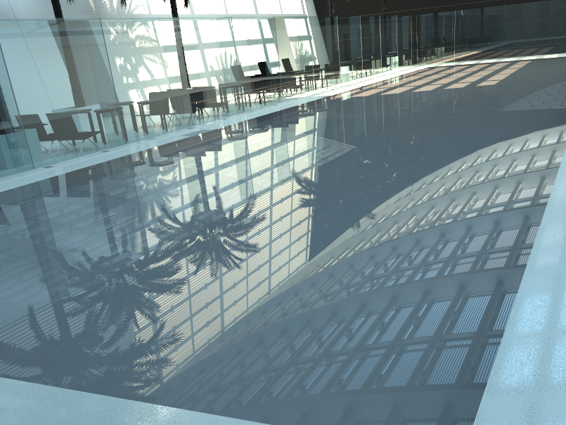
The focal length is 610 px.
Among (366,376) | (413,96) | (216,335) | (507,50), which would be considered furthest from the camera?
(507,50)

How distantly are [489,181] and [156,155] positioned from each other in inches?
292

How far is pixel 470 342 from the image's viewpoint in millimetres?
3725

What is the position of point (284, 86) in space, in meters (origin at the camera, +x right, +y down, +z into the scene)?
(0.07, -4.27, 22.63)

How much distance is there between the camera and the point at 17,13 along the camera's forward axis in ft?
69.0

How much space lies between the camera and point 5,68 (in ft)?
40.4

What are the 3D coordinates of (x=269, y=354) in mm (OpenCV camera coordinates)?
(-89, 900, 3858)

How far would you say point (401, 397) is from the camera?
319 cm

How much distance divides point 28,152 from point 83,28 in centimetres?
312

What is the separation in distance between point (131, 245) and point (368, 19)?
84.9ft

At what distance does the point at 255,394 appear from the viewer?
11.1ft

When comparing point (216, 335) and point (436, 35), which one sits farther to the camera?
point (436, 35)

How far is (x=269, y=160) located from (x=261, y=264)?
18.8ft

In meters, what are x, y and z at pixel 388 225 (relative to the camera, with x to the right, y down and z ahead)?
(1.10, 0.14, 6.46)

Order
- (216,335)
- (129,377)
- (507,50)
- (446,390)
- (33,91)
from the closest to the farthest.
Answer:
(446,390), (129,377), (216,335), (33,91), (507,50)

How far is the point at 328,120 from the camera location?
16148 millimetres

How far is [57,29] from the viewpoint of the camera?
13.5 metres

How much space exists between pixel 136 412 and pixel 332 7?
28.0m

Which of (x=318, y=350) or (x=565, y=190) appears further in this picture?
(x=565, y=190)

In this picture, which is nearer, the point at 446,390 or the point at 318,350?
the point at 446,390

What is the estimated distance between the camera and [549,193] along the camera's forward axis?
23.2ft

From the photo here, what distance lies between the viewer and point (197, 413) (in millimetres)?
3246

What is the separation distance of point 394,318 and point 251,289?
4.42 ft
